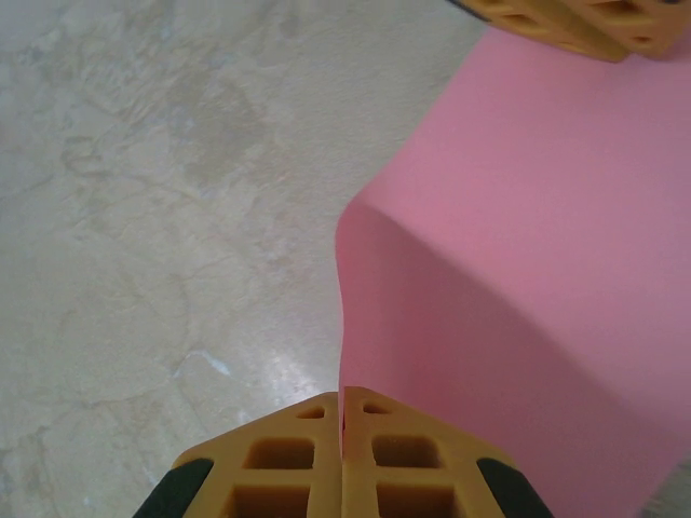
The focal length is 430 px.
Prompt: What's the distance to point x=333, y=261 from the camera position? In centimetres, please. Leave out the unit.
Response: 14

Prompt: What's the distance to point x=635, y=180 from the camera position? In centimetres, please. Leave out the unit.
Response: 10

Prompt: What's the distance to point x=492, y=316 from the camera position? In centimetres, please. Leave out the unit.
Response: 11

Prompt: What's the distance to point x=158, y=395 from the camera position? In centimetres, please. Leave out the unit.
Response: 16

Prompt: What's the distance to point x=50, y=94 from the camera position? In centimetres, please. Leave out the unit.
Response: 26

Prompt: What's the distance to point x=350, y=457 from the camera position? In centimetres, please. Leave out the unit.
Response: 6

